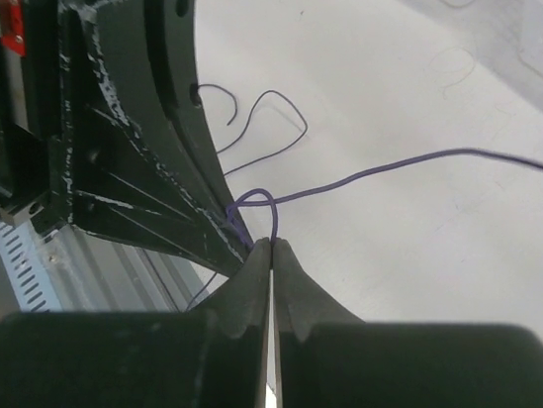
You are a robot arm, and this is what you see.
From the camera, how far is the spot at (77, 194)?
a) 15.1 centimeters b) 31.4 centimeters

a

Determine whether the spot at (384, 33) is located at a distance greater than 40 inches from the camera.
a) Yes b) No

b

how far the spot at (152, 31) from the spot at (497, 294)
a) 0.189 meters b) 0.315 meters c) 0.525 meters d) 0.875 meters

b

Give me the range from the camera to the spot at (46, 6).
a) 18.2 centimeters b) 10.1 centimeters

b

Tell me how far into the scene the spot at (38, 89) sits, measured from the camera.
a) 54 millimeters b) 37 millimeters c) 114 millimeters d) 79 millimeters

c

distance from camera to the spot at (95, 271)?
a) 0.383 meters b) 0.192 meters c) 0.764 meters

a

